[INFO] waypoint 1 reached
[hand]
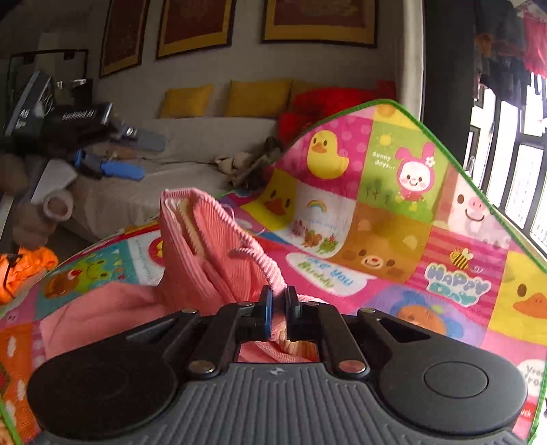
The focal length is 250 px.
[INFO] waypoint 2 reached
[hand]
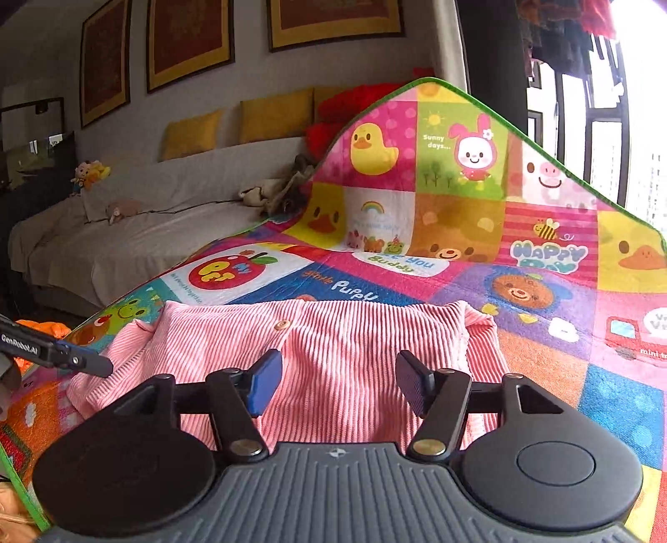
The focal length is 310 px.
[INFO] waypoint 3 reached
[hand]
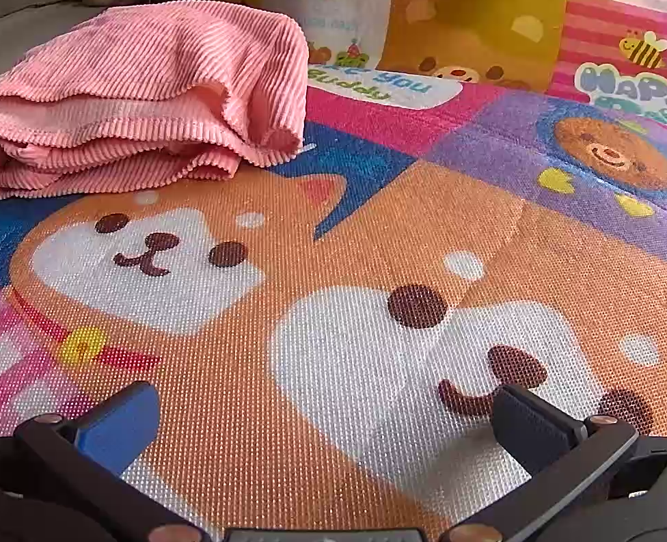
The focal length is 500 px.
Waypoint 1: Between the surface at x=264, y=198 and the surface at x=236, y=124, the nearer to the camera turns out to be the surface at x=264, y=198.
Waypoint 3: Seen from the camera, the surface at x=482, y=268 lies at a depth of 0.2 m.
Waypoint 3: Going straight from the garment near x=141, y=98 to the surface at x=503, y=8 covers 0.4 m.
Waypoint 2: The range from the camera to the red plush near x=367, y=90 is 1.0 m.
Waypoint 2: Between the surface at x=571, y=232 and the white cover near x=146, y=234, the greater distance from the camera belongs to the white cover near x=146, y=234.
